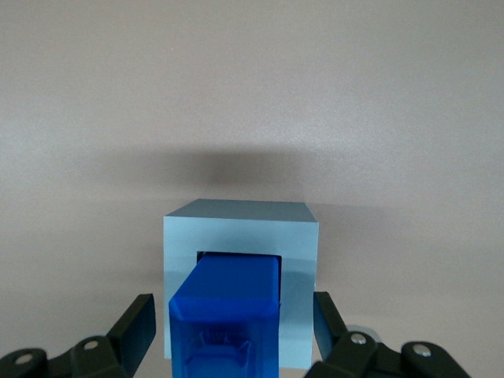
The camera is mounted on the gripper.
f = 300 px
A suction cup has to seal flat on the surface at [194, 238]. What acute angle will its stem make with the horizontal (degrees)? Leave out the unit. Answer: 88
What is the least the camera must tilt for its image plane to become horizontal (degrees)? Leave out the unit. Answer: 6
